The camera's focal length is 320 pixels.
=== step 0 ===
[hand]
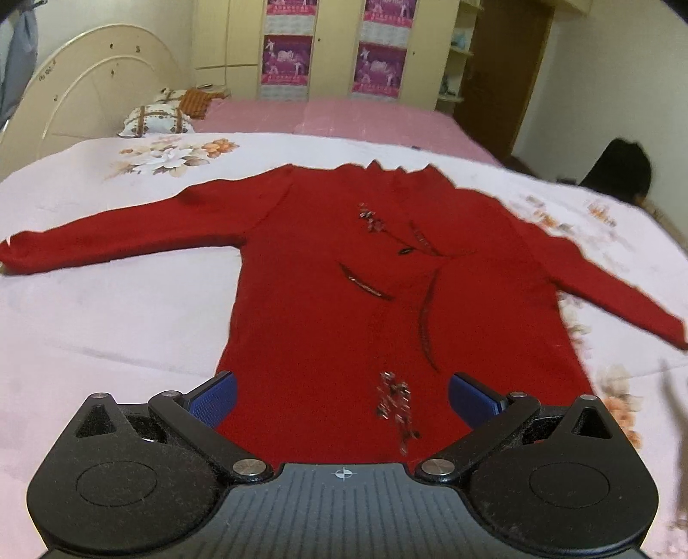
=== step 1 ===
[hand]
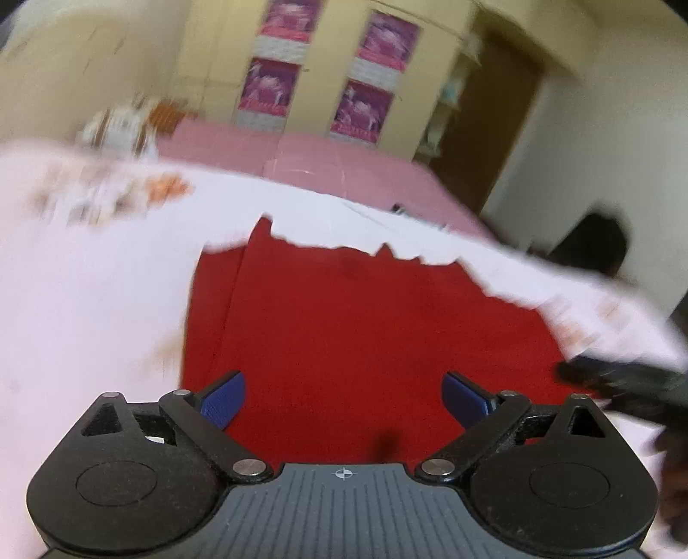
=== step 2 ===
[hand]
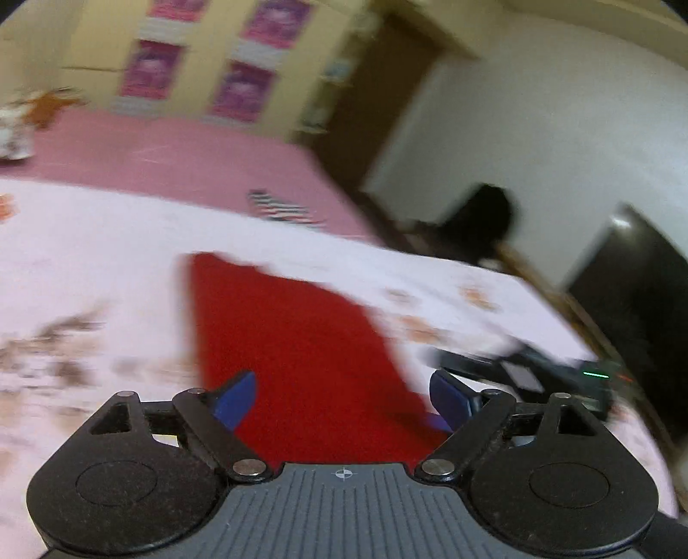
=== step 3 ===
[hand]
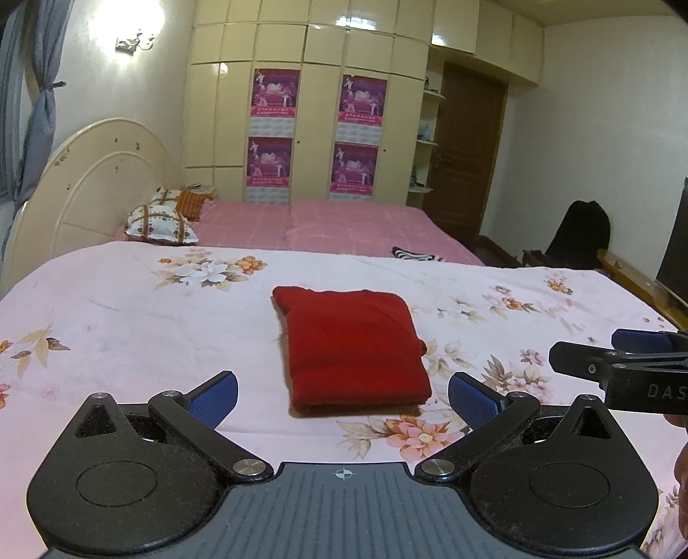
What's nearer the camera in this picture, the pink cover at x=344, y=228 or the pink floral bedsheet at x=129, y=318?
the pink floral bedsheet
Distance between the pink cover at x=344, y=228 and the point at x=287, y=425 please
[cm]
about 145 cm
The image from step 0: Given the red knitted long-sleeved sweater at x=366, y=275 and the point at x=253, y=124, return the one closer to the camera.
the red knitted long-sleeved sweater at x=366, y=275
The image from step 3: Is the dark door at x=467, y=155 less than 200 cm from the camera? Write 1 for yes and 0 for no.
0
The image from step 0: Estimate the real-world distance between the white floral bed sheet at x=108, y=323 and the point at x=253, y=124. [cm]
about 155 cm
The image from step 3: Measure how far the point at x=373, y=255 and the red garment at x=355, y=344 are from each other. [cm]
about 103 cm
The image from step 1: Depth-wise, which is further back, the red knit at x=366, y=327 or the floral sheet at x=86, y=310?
the red knit
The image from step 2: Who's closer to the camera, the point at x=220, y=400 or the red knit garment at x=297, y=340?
the point at x=220, y=400
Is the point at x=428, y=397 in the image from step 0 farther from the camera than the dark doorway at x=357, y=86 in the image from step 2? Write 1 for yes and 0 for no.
0
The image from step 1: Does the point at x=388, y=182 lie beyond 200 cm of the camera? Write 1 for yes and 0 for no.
0
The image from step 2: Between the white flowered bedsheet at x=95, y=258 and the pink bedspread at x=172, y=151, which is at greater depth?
the pink bedspread
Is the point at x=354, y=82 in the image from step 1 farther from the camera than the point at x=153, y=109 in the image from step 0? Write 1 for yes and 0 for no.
1
